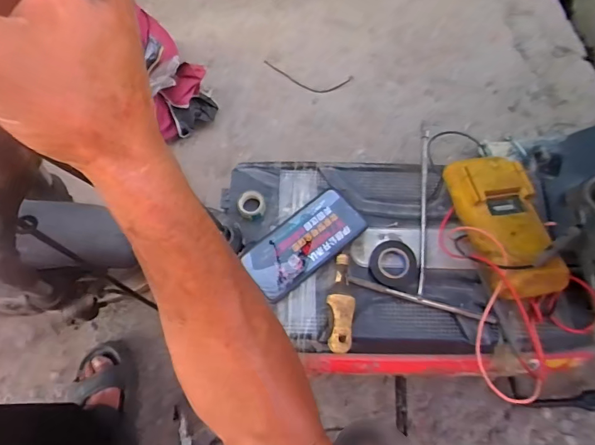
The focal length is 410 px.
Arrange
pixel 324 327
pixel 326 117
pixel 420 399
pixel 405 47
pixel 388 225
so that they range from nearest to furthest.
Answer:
pixel 324 327 < pixel 388 225 < pixel 420 399 < pixel 326 117 < pixel 405 47

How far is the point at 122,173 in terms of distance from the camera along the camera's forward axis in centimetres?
19.6

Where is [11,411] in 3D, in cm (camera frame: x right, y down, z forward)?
(-41.0, 27.1, 59.3)

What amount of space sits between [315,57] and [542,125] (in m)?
0.626

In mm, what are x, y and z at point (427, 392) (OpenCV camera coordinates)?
(260, 341, 827)

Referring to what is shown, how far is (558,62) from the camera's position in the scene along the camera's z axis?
3.725 ft

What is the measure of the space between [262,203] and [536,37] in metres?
1.073

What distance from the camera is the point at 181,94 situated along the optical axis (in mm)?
984

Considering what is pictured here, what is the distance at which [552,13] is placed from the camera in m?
1.192

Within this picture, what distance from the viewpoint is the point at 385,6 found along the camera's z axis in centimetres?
122.9

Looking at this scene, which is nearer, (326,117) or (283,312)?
(283,312)

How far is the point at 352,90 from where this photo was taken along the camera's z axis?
1.080 m

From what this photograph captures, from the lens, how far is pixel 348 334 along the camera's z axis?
47.7cm

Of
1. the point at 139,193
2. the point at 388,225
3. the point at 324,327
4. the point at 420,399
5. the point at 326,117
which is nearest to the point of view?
the point at 139,193

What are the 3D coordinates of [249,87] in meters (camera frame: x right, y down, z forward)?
(-0.134, -0.375, 1.146)

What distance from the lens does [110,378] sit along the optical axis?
0.810m

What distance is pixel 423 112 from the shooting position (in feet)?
3.407

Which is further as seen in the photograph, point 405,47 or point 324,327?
point 405,47

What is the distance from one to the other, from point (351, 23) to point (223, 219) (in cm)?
91.7

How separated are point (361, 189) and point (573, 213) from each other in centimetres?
27.3

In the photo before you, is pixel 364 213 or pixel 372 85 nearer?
pixel 364 213

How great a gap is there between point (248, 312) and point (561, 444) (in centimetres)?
80.1

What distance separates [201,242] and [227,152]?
84.9 cm
